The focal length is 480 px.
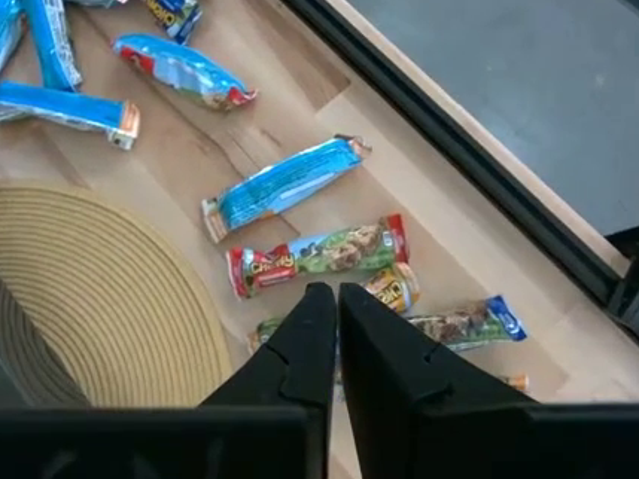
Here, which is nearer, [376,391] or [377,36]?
[376,391]

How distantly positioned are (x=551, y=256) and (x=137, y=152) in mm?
335

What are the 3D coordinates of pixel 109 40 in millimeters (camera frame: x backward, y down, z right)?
(-411, -175, -185)

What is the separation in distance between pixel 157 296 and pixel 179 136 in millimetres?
132

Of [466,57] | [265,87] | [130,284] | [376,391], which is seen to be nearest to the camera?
[376,391]

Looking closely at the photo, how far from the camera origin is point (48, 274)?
36.9 cm

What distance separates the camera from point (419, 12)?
1.370 meters

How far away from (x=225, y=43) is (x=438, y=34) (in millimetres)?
1107

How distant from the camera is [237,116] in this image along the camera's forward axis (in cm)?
39.7

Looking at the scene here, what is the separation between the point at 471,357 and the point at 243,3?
0.348m

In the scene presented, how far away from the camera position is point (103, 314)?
36.3 centimetres

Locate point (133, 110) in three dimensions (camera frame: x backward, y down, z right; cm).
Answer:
(-38.1, -10.4, -15.0)

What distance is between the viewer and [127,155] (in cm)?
39.0

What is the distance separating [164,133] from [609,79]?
1348 millimetres

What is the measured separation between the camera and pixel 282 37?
0.412 metres

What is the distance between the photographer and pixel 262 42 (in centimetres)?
41.1

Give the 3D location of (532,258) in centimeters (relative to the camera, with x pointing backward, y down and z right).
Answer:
(-37.3, 1.4, 16.0)

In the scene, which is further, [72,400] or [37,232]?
[37,232]

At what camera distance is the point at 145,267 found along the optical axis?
0.371 metres

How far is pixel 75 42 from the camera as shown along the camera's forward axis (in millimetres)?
411

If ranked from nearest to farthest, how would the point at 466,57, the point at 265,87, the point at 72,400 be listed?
the point at 72,400 < the point at 265,87 < the point at 466,57

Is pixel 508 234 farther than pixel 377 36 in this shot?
No

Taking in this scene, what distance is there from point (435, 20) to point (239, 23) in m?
1.116
